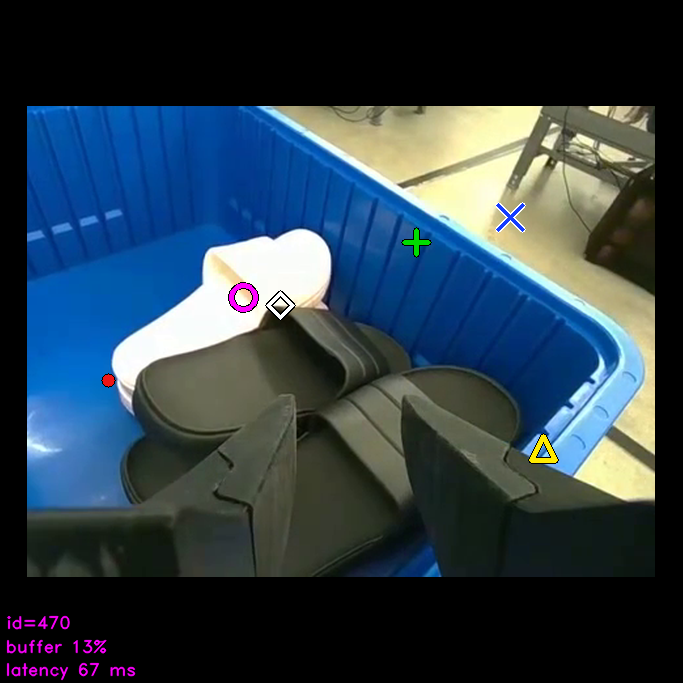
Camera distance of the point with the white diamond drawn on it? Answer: 392 millimeters
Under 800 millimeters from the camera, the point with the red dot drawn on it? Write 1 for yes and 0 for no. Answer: 1
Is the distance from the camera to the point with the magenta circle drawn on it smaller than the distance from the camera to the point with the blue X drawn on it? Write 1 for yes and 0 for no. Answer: 1
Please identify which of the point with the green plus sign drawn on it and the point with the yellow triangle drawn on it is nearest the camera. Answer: the point with the yellow triangle drawn on it
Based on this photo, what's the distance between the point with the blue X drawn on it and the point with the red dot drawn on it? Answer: 2582 millimeters
